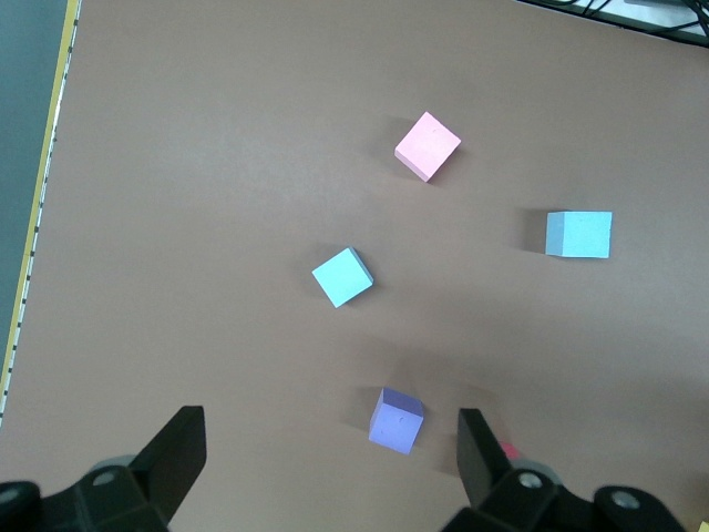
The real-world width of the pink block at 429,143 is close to six centimetres.
